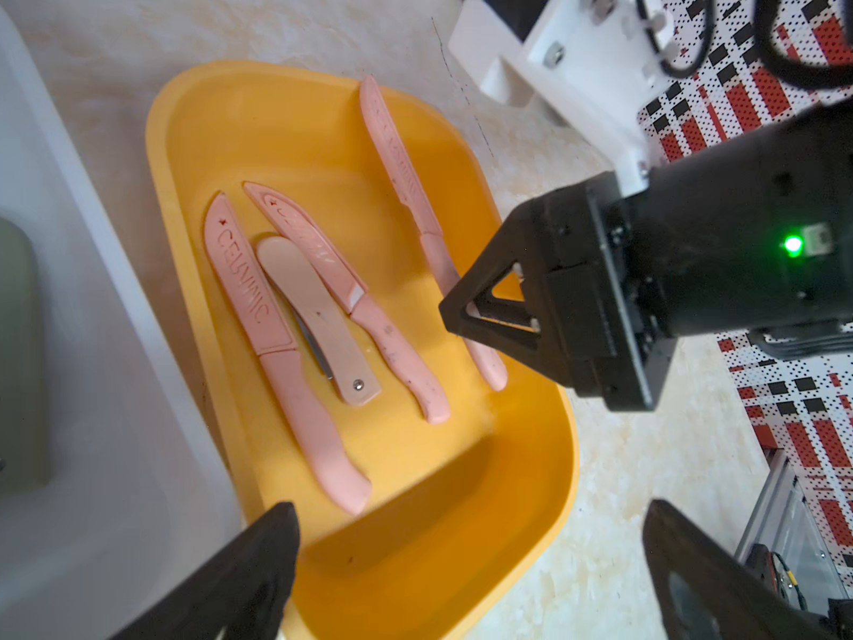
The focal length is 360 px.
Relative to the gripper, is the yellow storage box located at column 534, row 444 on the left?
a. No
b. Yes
a.
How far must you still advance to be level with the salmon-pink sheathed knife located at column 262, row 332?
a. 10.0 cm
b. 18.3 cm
a.
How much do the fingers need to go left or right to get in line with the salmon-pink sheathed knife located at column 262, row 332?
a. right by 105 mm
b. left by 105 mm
b.
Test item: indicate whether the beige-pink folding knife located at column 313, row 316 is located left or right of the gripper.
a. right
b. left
b.
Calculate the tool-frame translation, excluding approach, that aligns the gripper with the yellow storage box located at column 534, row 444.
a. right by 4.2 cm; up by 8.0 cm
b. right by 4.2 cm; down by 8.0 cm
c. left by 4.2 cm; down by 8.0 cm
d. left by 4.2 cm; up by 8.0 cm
b.
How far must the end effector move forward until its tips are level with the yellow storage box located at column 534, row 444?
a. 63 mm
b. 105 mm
b.
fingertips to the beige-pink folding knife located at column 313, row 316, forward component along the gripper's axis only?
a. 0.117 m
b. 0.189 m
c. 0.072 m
a.
